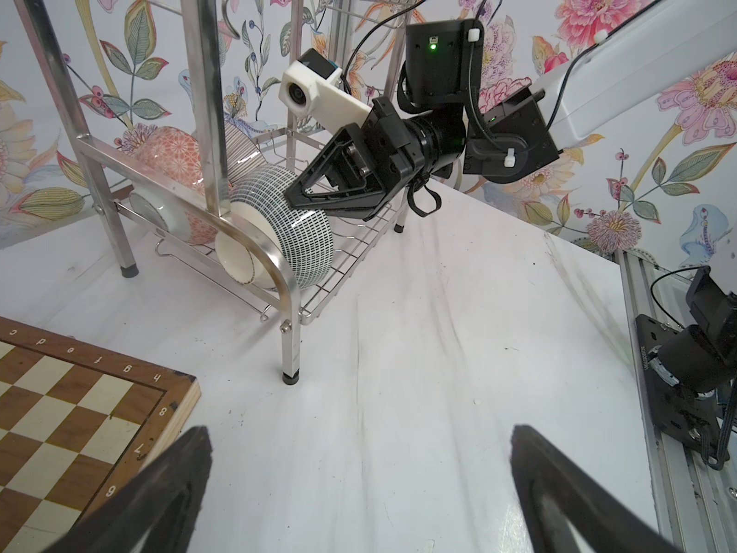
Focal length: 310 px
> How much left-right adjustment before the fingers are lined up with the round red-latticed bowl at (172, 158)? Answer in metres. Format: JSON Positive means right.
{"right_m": -0.164}
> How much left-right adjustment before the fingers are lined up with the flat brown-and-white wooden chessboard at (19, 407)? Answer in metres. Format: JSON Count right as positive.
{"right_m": -0.245}
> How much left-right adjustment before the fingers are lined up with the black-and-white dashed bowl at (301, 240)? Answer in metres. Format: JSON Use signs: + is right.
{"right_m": -0.047}
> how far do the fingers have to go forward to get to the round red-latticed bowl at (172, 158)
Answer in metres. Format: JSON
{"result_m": 0.228}
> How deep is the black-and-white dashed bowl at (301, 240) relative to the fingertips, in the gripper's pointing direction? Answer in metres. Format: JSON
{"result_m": 0.183}
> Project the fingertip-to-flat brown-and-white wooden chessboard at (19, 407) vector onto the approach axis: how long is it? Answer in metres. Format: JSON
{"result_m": 0.100}
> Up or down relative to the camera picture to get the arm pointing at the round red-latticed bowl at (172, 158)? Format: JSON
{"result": "up"}
